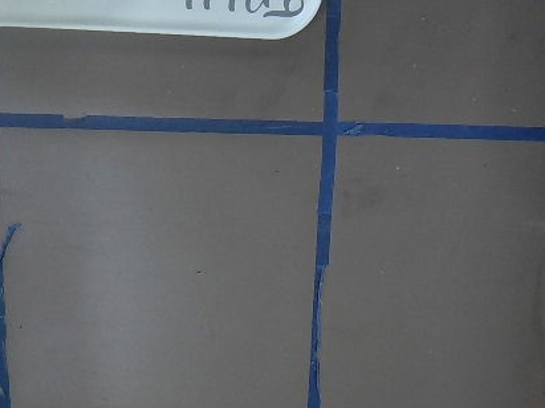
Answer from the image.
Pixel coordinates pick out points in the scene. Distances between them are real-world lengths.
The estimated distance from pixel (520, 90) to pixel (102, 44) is 29.5 cm.
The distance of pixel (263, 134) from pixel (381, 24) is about 11.2 cm.
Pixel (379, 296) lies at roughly 46.5 cm from the camera.
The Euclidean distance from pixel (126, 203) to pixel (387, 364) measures 23.4 cm.
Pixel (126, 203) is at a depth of 45.1 cm.
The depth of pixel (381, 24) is 43.2 cm.
